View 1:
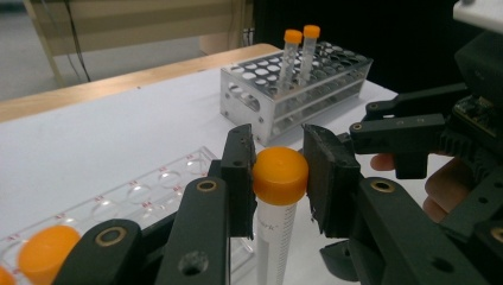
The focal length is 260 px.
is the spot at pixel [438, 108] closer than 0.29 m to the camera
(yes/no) Yes
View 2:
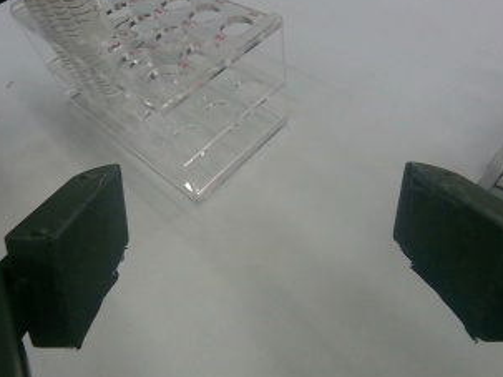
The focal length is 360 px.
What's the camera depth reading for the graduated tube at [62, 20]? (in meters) 0.19 m
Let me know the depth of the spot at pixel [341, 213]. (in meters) 0.19 m
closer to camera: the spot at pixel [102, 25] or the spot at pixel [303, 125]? The spot at pixel [102, 25]
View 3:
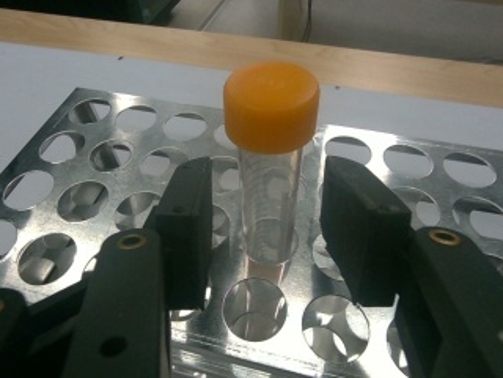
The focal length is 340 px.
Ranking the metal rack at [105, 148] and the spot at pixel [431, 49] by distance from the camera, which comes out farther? The spot at pixel [431, 49]
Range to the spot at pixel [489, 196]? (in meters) 0.13 m
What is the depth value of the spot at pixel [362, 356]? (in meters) 0.09 m
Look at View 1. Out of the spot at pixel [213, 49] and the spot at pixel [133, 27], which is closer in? The spot at pixel [133, 27]
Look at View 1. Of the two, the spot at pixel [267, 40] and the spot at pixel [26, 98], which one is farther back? The spot at pixel [267, 40]
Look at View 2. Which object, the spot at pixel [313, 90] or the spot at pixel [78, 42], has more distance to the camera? The spot at pixel [313, 90]
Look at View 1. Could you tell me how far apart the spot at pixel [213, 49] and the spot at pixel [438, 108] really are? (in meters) 2.08 m
